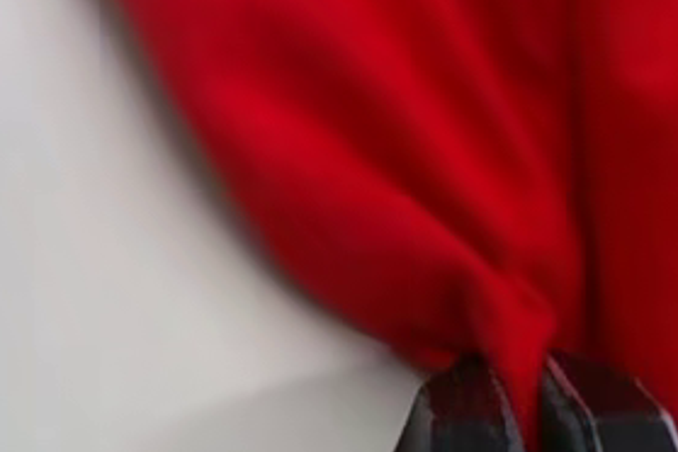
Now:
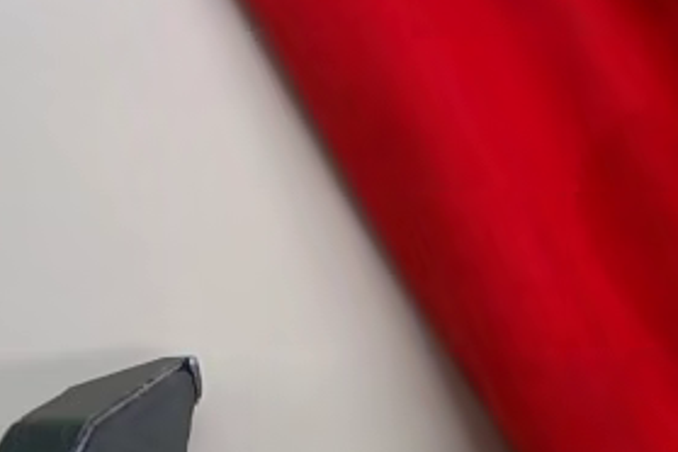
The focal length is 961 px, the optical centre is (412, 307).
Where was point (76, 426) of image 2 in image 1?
on the gripper
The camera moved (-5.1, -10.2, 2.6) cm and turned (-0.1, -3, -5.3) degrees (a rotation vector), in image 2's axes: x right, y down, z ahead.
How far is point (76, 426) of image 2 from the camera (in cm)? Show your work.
In image 1: it moves with the camera, so can't triangulate
Depth ≈ 7.2 cm
